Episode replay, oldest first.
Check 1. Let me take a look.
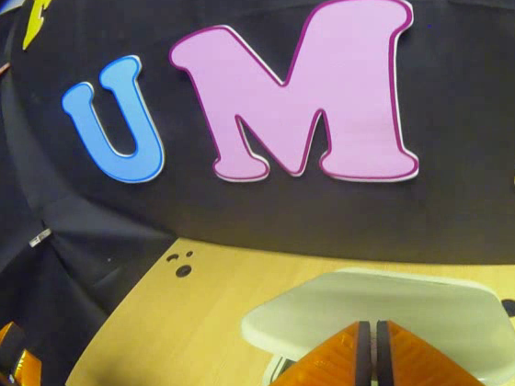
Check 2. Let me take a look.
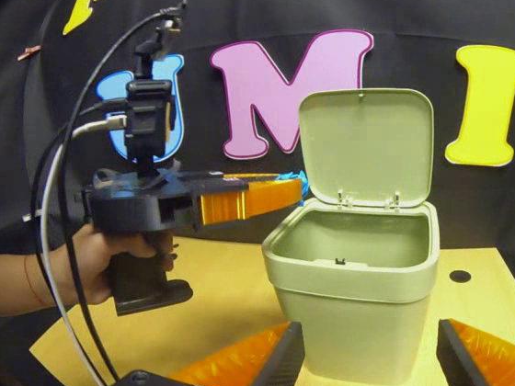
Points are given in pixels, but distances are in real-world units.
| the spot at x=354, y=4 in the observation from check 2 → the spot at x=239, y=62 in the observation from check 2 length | 10.9 in |
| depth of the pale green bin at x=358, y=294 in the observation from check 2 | 9.9 in |
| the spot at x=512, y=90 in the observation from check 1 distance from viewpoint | 9.4 in |
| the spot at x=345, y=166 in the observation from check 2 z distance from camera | 16.6 in |
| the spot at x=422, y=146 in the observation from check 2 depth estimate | 13.6 in |
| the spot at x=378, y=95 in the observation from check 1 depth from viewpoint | 13.3 in |
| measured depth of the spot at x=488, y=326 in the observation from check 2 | 14.1 in |
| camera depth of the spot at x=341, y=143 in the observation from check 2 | 16.0 in |
